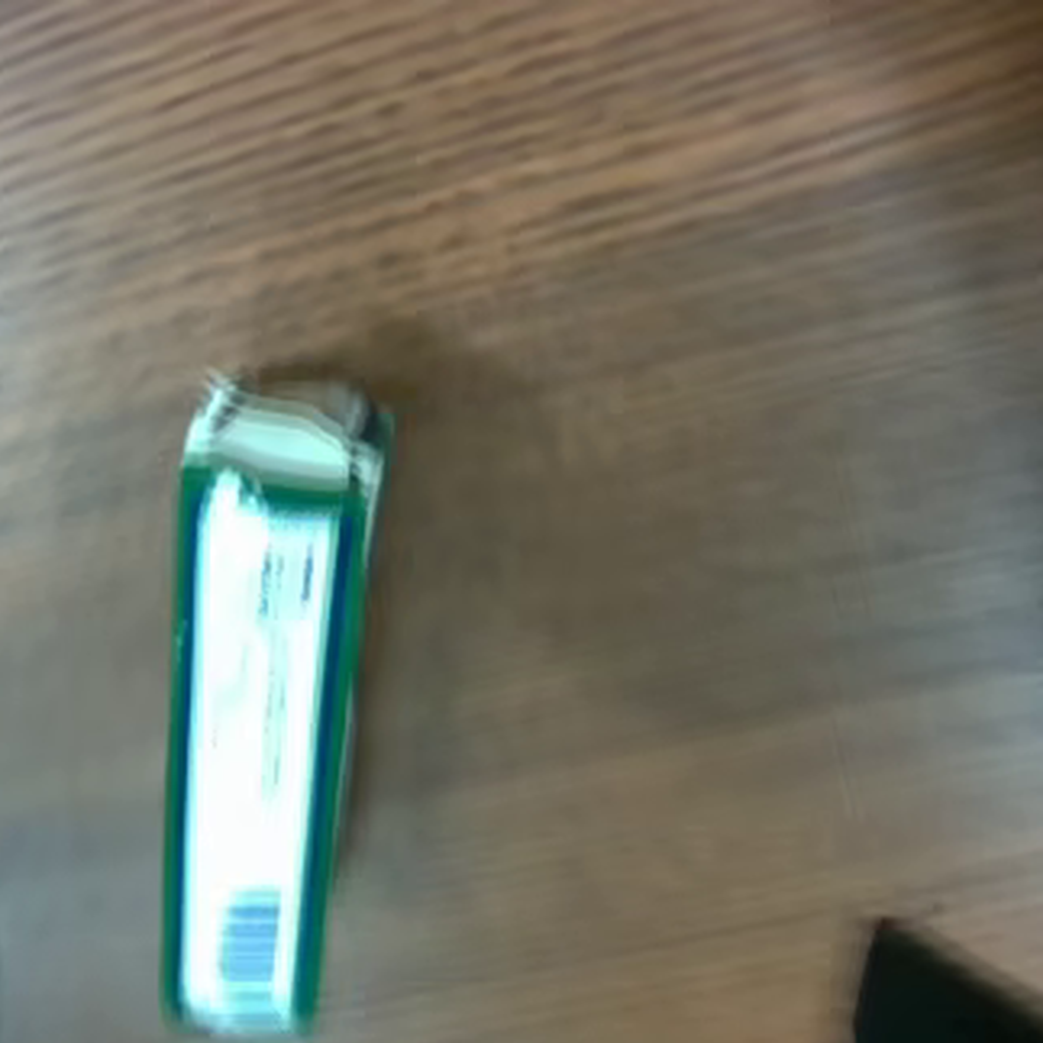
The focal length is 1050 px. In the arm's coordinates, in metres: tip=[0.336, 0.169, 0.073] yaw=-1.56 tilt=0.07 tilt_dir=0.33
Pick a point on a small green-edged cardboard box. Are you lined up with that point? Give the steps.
Small green-edged cardboard box: at (305, 537)
Where the gripper would land: (420, 609)
Offset right in the picture ≈ -0.015 m
Offset up in the picture ≈ 0.023 m
Picture right, in the arm's axes = (cos(yaw), sin(yaw)) = (cos(-1.56), sin(-1.56)) = (0.011, -1.000)
Picture up, in the arm's axes = (-sin(yaw), cos(yaw)) = (1.000, 0.011)
Move = offset right · picture right + offset up · picture up = -0.015 · (0.011, -1.000) + 0.023 · (1.000, 0.011) = (0.023, 0.015) m
New position = tip + move = (0.336, 0.169) + (0.023, 0.015) = (0.359, 0.184) m
Distance to move = √(0.023² + 0.015²) = 0.027 m
Lined up (within 0.02 m)? 0.027 ≥ 0.02, so no
